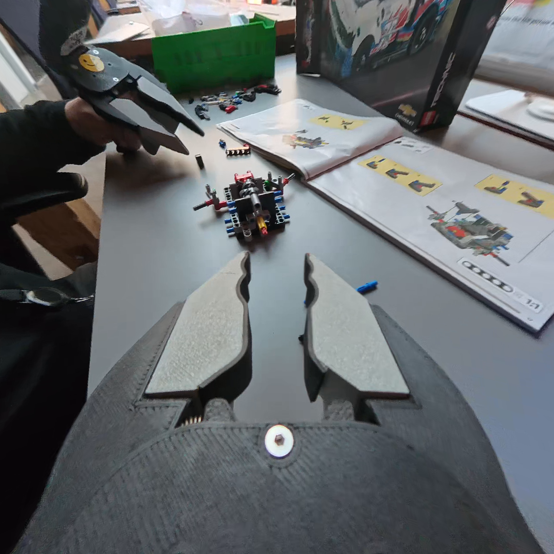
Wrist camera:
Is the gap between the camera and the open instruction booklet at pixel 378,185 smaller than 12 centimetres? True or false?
false
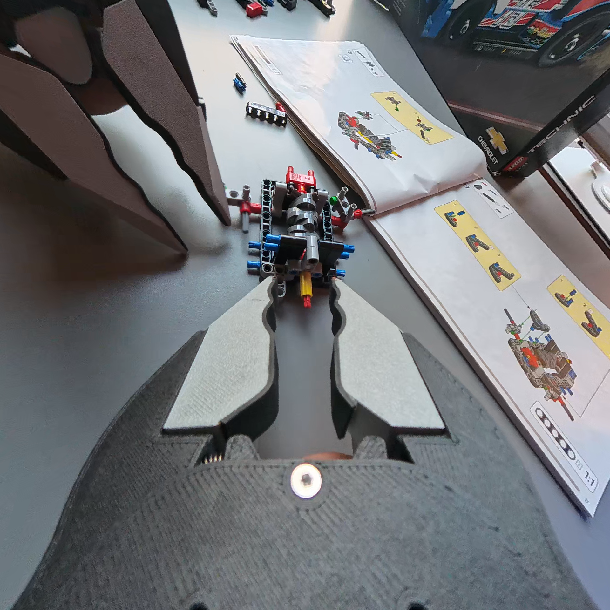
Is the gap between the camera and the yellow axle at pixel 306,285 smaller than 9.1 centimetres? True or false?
false
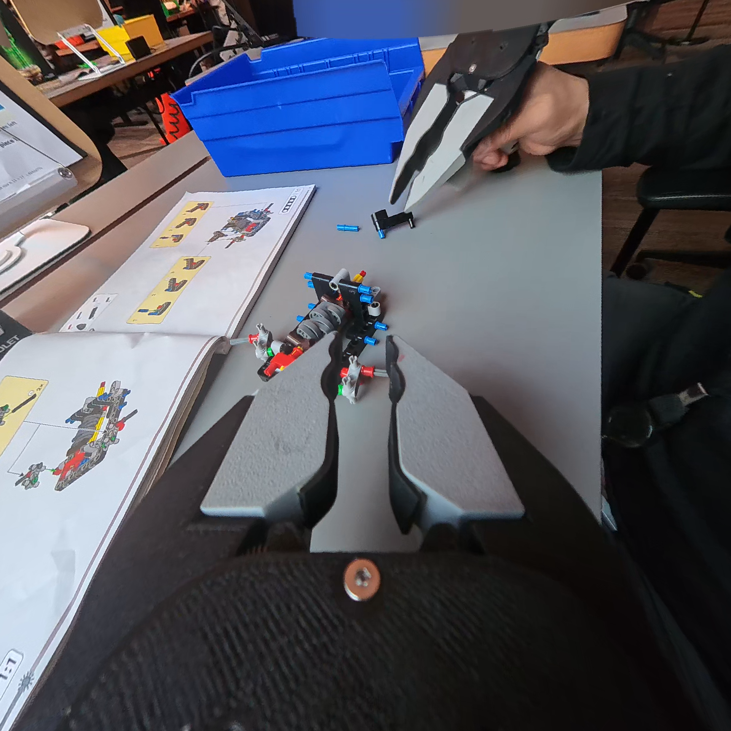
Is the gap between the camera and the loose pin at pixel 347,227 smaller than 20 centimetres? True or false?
false
